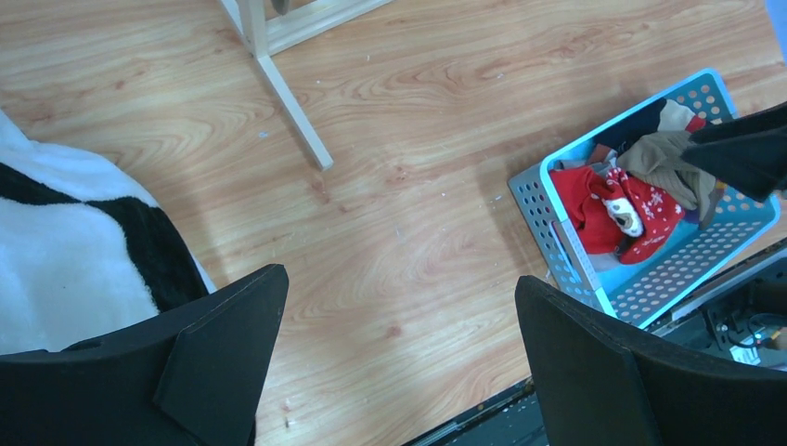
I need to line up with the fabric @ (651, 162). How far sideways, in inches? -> 11.3 inches right
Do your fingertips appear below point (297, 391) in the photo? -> No
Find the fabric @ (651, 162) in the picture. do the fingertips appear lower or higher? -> Lower
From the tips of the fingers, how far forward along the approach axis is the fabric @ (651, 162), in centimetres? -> Roughly 27.6 centimetres
